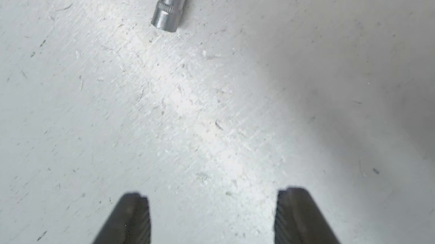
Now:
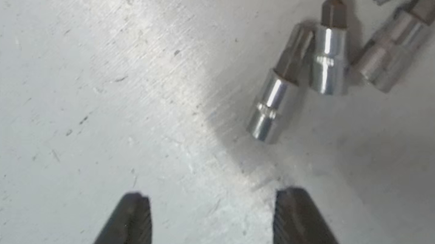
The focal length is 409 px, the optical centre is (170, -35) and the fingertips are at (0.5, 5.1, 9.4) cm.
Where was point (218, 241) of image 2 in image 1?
[144, 122]
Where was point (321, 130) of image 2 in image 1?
[208, 23]
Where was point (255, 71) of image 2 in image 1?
out of view
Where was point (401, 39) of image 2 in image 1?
out of view
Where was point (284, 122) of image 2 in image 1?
[179, 16]
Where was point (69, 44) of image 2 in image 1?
out of view
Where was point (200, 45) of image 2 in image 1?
out of view
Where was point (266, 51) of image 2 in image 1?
out of view
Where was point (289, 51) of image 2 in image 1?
out of view
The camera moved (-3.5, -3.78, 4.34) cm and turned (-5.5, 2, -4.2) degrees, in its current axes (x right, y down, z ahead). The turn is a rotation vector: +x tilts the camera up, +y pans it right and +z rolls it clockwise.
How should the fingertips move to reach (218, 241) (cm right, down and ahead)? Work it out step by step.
In image 1: (144, 122)
Lens distortion: small
With the camera's turn undone = (144, 122) rotated by (5.5, -2, 4.2) degrees = (121, 76)
Parallax in y = 76 - 241 = -165 px
Pixels from centre = 76 - (-35) = 111 px
Depth = (focal length × move down - pixels from centre × move ahead) / parallax = (409 × (-3.78) - 111 × 4.34) / (-165) = (-1546.02 - 481.74) / (-165) = -2027.76 / (-165) = 12.3 cm
Right of the camera ≈ 1.4 cm
Down from the camera ≈ 7.7 cm
From the fingertips = (right, down, depth) - fingertips = (1.4, 7.7, 12.3) - (0.5, 5.1, 9.4) = (0.9, 2.6, 2.9) cm
Between the fingers? no
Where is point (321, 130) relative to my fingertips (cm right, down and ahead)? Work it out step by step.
In image 1: (208, 23)
Lens distortion: small
With the camera's turn undone = (208, 23) rotated by (5.5, -2, 4.2) degrees = (190, -15)
Parallax in y = -15 - 130 = -145 px
Pixels from centre = -15 - (-35) = 20 px
Depth = (focal length × move down - pixels from centre × move ahead) / parallax = (409 × (-3.78) - 20 × 4.34) / (-145) = (-1546.02 - 86.8) / (-145) = -1632.82 / (-145) = 11.3 cm
Right of the camera ≈ 4.2 cm
Down from the camera ≈ 4.3 cm
From the fingertips = (right, down, depth) - fingertips = (4.2, 4.3, 11.3) - (0.5, 5.1, 9.4) = (3.7, -0.8, 1.9) cm
Between the fingers? no
